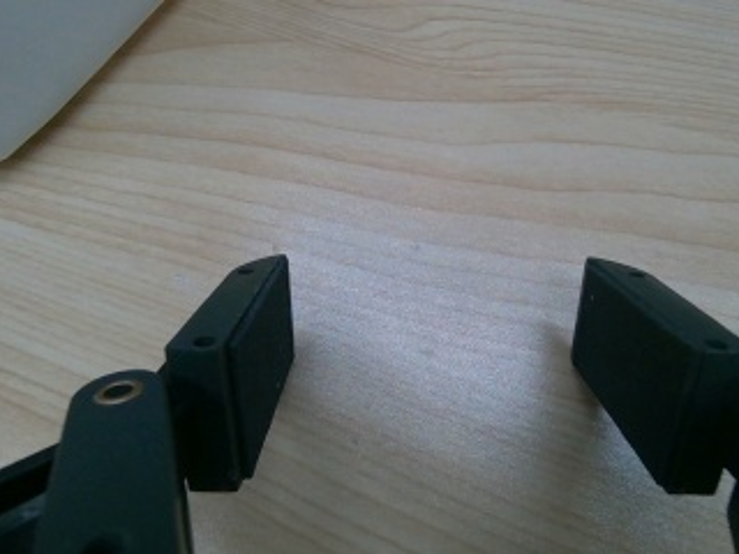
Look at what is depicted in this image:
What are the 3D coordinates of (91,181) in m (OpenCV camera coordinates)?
(-0.072, -0.025, 0.134)

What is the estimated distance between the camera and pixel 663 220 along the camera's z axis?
120mm

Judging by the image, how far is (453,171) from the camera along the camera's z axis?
130 millimetres

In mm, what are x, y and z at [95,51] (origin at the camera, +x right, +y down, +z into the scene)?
(-77, -63, 144)

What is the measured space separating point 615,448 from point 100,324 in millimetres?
112

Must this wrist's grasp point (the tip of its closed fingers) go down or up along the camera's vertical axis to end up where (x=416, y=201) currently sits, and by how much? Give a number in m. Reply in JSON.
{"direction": "up", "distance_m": 0.025}

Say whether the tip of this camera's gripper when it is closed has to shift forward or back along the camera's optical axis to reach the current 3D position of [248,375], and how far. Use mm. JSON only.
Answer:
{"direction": "back", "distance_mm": 42}

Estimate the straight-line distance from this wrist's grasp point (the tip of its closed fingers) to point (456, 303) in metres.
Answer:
0.005

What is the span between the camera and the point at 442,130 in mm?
138

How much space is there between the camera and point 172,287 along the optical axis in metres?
0.118

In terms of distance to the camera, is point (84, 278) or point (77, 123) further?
point (77, 123)

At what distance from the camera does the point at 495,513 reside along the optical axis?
0.091m

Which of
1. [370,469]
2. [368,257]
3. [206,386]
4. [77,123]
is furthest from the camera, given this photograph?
[77,123]

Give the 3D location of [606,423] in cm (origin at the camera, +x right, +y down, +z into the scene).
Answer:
(4.7, 2.9, 9.8)

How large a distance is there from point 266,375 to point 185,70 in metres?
0.115

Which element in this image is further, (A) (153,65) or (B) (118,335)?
(A) (153,65)

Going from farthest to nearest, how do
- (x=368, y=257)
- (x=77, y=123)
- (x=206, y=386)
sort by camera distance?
(x=77, y=123)
(x=368, y=257)
(x=206, y=386)

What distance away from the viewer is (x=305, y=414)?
0.102 m

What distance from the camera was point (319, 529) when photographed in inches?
3.61

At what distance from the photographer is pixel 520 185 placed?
0.127 metres

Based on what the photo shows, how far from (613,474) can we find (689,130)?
98mm

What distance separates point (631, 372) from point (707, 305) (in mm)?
49

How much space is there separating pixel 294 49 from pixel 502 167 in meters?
0.076

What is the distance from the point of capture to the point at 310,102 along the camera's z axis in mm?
145

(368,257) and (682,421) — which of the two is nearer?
(682,421)

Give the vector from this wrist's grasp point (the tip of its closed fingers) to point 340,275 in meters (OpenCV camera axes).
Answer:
(-0.021, -0.007, 0.005)

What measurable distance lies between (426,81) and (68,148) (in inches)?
4.00
